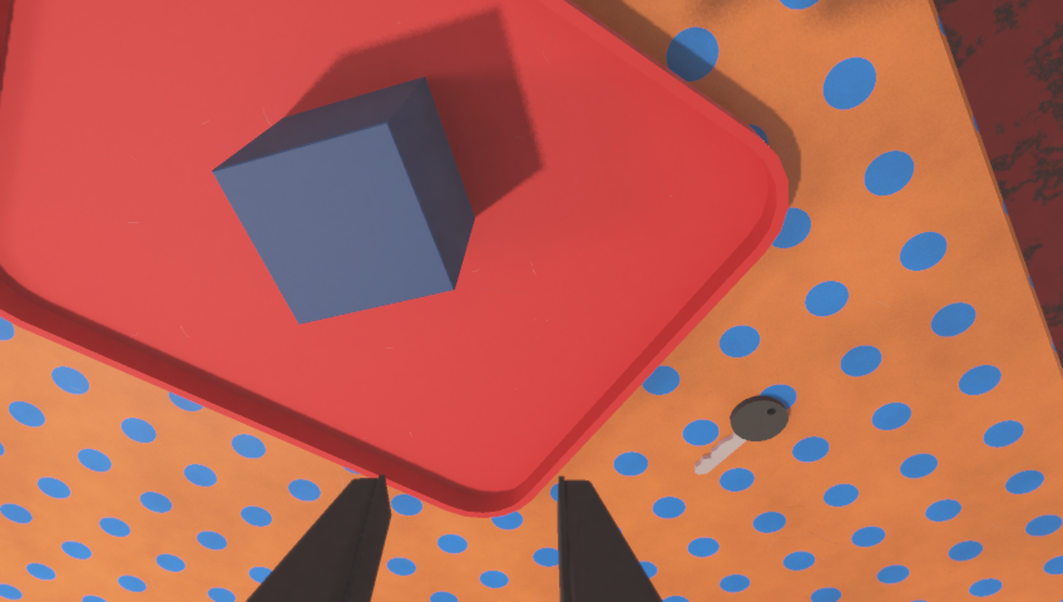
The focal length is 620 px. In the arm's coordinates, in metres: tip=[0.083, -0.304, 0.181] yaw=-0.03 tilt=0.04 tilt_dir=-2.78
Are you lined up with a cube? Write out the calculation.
Cube: at (354, 202)
Spot straight below the gripper: (520, 184)
Offset right in the picture ≈ -0.043 m
Offset up in the picture ≈ 0.015 m (measured parallel to the ground, though from here the point appears below the landing spot)
Picture right, in the arm's axes = (cos(yaw), sin(yaw)) = (cos(-0.03), sin(-0.03)) = (1.000, -0.030)
Picture up, in the arm's axes = (-sin(yaw), cos(yaw)) = (0.030, 1.000)
Move = offset right * picture right + offset up * picture up = -0.043 * (1.000, -0.030) + 0.015 * (0.030, 1.000) = (-0.043, 0.016) m
New position = tip + move = (0.083, -0.304) + (-0.043, 0.016) = (0.040, -0.288) m
Length of the move = sqrt((-0.043)^2 + 0.016^2) = 0.046 m
Lined up (within 0.02 m)? 0.046 >= 0.02, so no
